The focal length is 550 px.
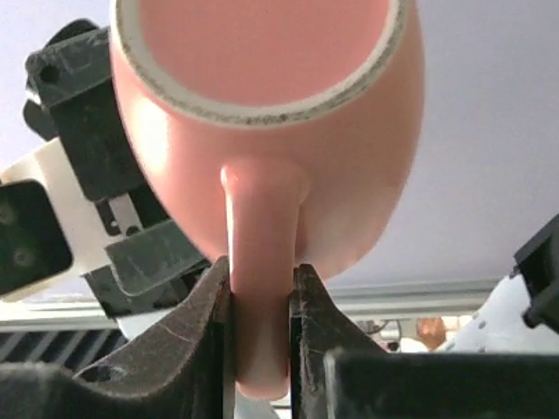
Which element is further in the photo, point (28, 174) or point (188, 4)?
point (28, 174)

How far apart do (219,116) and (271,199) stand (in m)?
0.02

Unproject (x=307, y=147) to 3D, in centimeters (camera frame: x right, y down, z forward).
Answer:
(0.5, -1.2, 10.1)

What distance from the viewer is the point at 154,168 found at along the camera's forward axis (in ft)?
0.39

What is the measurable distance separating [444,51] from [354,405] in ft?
1.81

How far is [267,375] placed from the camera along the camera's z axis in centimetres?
12.1

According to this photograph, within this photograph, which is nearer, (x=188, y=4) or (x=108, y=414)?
(x=108, y=414)

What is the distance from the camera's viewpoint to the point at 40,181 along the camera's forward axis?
0.23 metres

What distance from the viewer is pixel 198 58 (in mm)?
101

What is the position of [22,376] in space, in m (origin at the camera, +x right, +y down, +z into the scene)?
(-0.016, 0.010, 0.034)

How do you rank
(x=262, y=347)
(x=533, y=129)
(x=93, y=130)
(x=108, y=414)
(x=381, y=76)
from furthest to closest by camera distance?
(x=533, y=129), (x=93, y=130), (x=262, y=347), (x=381, y=76), (x=108, y=414)

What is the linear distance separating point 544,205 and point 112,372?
0.63 meters

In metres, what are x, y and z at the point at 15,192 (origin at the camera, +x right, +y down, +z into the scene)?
(-0.107, -0.007, 0.222)

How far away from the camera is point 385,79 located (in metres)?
0.10

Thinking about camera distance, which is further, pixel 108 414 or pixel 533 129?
pixel 533 129

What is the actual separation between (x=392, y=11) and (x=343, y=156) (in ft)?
0.09

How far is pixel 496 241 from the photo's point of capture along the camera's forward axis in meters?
0.65

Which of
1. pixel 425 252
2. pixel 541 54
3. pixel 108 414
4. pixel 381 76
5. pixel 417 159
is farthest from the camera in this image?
pixel 425 252

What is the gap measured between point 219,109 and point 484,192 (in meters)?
0.57

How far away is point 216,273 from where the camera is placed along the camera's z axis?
13.3 centimetres

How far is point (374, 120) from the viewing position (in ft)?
0.34

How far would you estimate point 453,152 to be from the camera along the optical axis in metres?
0.59
